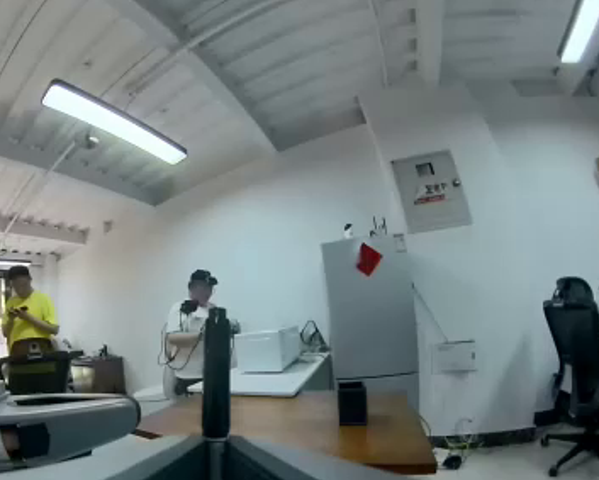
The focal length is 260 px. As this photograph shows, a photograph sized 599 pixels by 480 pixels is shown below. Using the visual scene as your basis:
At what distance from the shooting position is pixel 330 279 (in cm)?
159.0

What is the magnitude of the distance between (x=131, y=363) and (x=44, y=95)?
3.161 m

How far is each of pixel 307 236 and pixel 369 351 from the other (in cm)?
119.6

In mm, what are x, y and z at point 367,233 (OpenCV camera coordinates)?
(566, -64, 2253)

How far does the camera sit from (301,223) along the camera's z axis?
2439 mm

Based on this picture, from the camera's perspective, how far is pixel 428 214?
1947 millimetres

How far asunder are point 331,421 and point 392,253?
1098 millimetres

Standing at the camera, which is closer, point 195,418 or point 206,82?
point 195,418

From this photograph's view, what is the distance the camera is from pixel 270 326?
229.0 cm

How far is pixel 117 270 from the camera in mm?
3023

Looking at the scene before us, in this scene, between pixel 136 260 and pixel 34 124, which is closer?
pixel 34 124

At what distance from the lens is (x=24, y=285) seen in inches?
50.22

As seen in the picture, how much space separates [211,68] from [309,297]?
1920mm

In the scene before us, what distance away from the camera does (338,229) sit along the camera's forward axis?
2.329 metres

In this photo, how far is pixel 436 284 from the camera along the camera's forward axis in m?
1.817

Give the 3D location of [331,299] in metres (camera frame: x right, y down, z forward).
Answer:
(0.202, 0.350, 1.559)

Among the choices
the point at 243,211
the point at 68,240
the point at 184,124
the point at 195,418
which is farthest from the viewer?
the point at 68,240

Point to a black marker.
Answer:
(214, 373)
